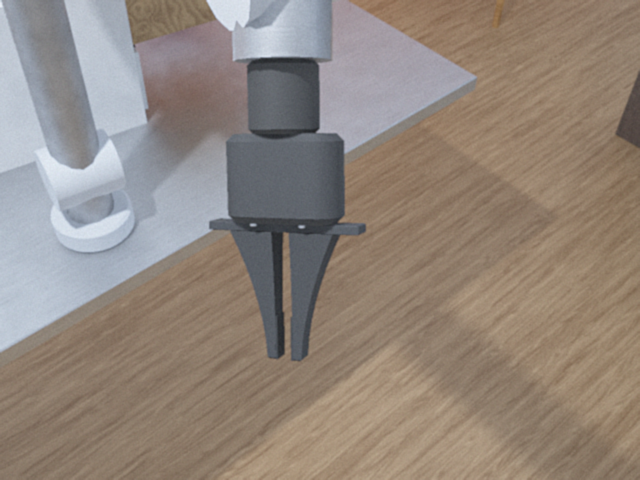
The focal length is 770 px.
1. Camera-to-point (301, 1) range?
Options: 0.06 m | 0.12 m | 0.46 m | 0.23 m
0.46 m
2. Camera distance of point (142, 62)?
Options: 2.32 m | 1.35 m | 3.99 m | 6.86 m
1.35 m
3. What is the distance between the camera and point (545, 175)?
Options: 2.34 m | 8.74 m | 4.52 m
2.34 m
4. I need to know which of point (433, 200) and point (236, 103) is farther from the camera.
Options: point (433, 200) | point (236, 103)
point (433, 200)
